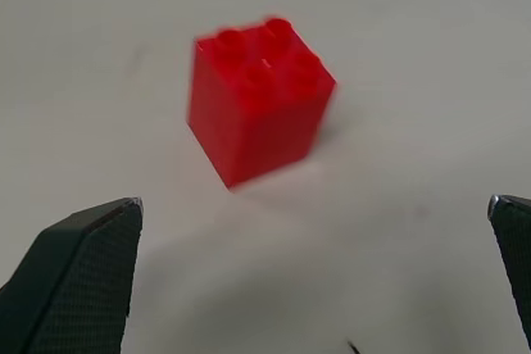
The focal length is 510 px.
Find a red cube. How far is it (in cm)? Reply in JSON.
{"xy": [257, 100], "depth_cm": 13.0}
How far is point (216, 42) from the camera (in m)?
0.135
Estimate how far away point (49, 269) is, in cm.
6.8
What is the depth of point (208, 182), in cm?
15.3
